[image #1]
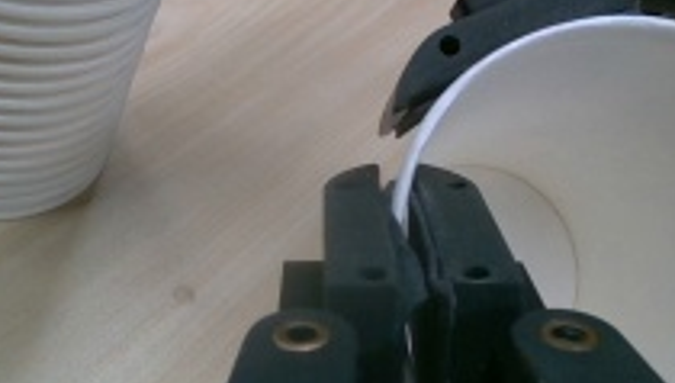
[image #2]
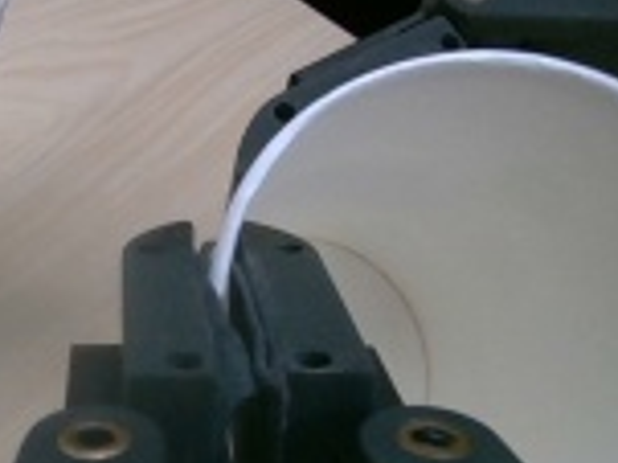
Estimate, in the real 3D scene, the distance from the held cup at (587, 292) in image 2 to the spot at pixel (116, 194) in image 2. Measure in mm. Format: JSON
{"value_mm": 201}

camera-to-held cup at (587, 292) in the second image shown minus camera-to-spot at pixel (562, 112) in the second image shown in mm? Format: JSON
{"value_mm": 31}

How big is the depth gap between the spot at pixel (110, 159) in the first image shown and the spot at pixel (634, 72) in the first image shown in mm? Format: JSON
{"value_mm": 119}

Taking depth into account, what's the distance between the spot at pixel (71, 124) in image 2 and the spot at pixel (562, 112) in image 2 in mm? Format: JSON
{"value_mm": 247}

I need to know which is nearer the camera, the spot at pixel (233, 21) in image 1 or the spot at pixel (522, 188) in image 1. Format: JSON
{"value": "spot at pixel (522, 188) in image 1"}

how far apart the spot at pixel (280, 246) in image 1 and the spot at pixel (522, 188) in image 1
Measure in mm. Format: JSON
{"value_mm": 89}

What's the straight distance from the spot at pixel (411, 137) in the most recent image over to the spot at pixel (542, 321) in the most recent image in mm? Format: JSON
{"value_mm": 47}

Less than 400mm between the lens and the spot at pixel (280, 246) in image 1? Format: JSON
{"value": true}

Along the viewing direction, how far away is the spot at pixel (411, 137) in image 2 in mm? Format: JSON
{"value_mm": 132}

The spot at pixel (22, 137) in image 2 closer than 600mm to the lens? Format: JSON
{"value": true}

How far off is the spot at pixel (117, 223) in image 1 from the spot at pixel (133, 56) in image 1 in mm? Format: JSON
{"value_mm": 54}

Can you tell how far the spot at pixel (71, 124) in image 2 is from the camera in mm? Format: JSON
{"value_mm": 329}

